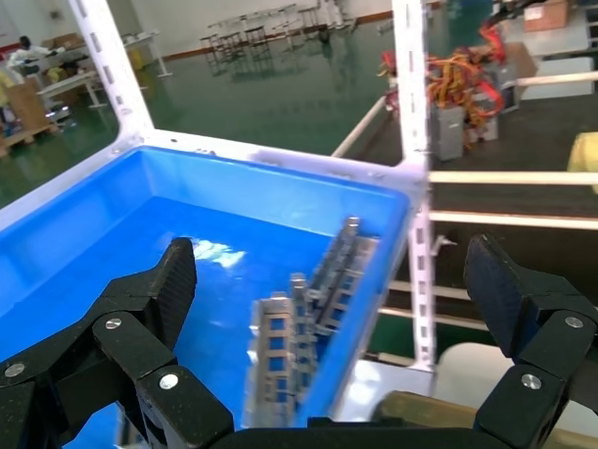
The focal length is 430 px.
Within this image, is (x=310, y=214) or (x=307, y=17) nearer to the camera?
(x=310, y=214)

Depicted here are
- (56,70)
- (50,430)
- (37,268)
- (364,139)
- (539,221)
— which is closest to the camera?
(50,430)

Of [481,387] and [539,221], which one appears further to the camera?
[539,221]

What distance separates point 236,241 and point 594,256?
120.0 centimetres

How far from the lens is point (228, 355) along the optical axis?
0.365m

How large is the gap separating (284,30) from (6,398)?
247.26 inches

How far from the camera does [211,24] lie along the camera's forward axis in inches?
231.37

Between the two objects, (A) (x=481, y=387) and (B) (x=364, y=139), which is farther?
(B) (x=364, y=139)

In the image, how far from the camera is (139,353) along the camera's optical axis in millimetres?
94

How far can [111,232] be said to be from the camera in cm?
51.3

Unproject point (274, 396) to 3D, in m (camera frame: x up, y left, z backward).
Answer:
(-0.133, 0.019, -0.328)

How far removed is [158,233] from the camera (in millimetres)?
507

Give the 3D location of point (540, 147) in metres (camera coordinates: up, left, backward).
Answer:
(0.205, -0.644, -1.122)

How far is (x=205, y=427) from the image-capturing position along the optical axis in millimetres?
75

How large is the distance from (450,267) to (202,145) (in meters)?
0.930

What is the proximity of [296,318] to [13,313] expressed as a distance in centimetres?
28.3

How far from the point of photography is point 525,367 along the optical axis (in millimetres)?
86

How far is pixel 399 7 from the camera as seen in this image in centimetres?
46.0

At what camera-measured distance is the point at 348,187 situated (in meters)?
0.448

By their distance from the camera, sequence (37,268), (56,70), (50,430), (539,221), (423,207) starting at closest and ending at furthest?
1. (50,430)
2. (37,268)
3. (423,207)
4. (539,221)
5. (56,70)

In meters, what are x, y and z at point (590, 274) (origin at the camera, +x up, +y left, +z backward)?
(-0.139, -0.820, -1.176)

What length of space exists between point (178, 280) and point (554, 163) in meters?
1.144

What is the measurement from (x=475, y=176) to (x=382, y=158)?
0.364 meters
